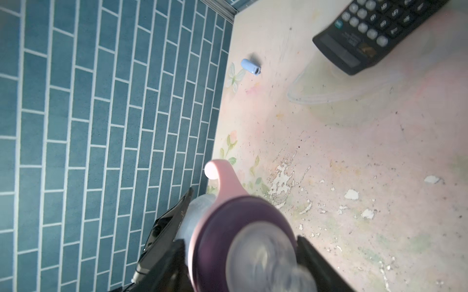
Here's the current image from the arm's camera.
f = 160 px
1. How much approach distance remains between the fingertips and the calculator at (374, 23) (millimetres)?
In the gripper's forward direction, the gap from the tips to the calculator at (374, 23) measures 269 millimetres.
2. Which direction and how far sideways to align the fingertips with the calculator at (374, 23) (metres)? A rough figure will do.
The side-to-side move that centers the gripper on the calculator at (374, 23) is 0.22 metres to the right.
